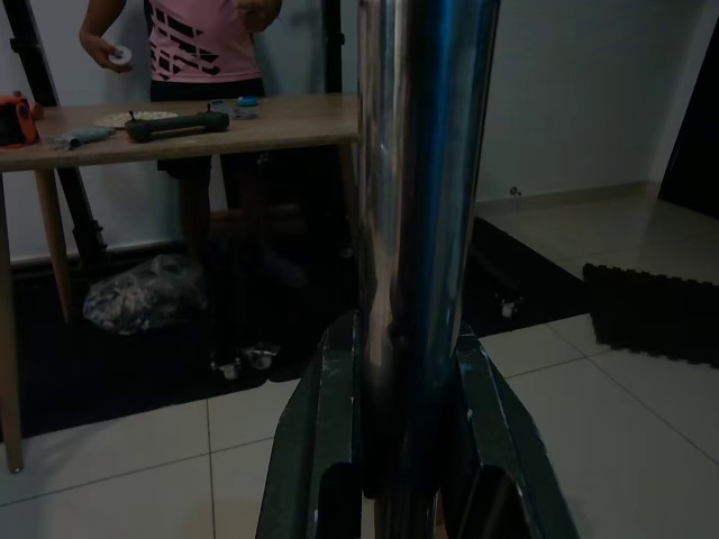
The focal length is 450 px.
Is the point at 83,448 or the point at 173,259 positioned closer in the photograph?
the point at 83,448

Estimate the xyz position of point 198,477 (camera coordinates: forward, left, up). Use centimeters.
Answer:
(93.8, 33.6, -44.5)

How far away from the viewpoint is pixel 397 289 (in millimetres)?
68

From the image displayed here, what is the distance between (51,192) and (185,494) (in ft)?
2.767

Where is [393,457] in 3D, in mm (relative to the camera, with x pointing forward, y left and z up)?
(76, -6, -33)

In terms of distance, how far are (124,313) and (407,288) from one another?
1.443 metres

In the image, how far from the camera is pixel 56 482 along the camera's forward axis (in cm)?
92.4

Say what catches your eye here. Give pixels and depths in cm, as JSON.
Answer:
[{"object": "wooden table", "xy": [185, 146], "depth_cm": 80.7}, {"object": "shiny pole", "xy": [425, 224], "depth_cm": 6.4}]

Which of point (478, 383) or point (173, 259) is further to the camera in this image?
point (173, 259)

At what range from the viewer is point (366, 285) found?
72mm

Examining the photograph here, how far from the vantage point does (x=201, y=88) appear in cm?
124.6

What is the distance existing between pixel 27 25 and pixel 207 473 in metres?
1.250

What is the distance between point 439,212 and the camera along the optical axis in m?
0.064

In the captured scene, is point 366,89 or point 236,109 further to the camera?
point 236,109

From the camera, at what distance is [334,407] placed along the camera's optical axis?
0.071 metres

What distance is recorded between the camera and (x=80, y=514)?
867 millimetres

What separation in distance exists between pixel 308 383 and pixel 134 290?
4.729 feet

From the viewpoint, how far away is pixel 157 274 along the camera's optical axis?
4.562 ft
